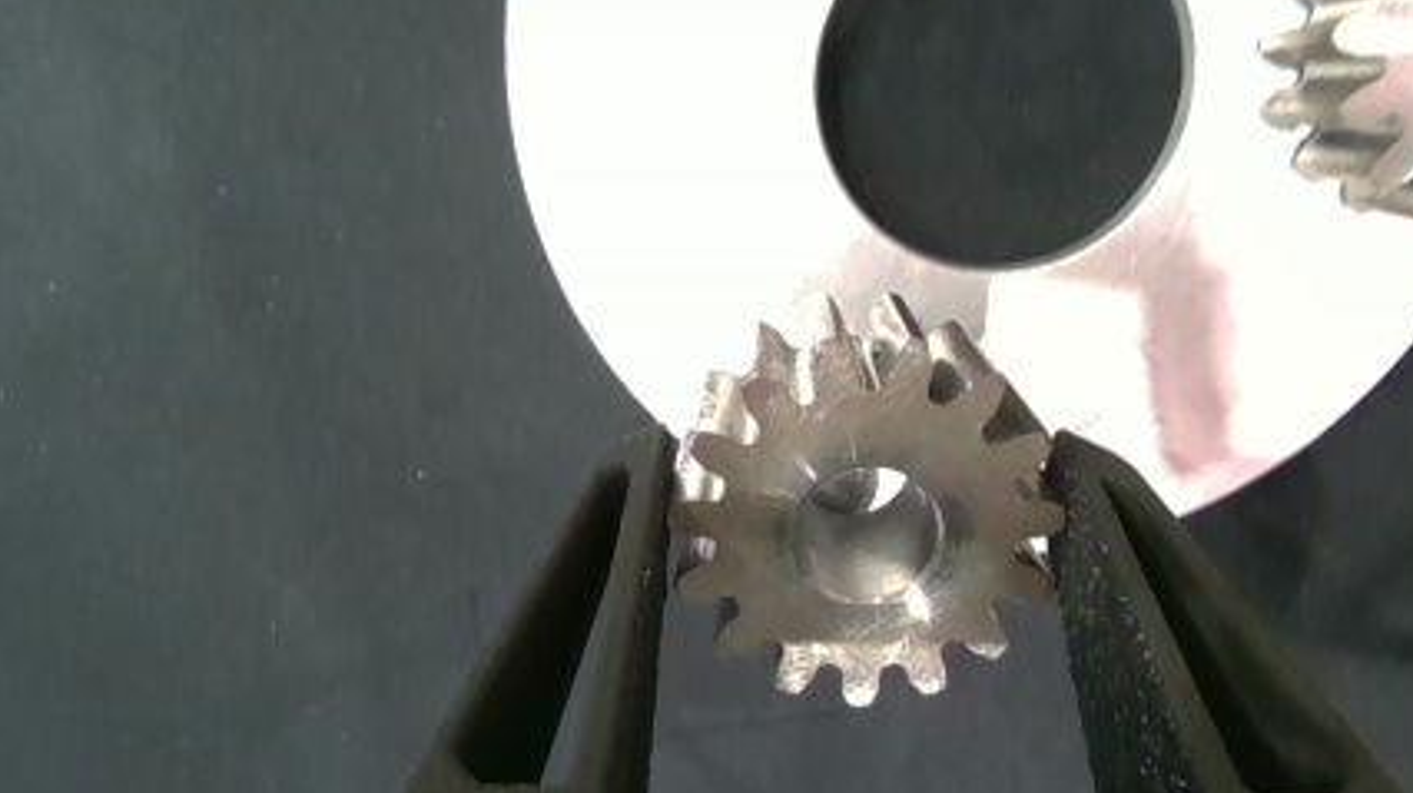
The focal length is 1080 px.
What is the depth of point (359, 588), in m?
0.190
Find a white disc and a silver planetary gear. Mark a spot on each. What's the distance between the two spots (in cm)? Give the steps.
White disc: at (1199, 336), depth ~ 15.6 cm
Silver planetary gear: at (867, 515), depth ~ 11.8 cm
Gap across the image ~ 5.8 cm
Depth gap = 15.6 - 11.8 = 3.8 cm
Straight-line distance = sqrt(gap across the image**2 + depth gap**2) = sqrt(5.8**2 + 3.8**2) = 6.9 cm
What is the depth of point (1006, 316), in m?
0.157
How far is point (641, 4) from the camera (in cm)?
14.7
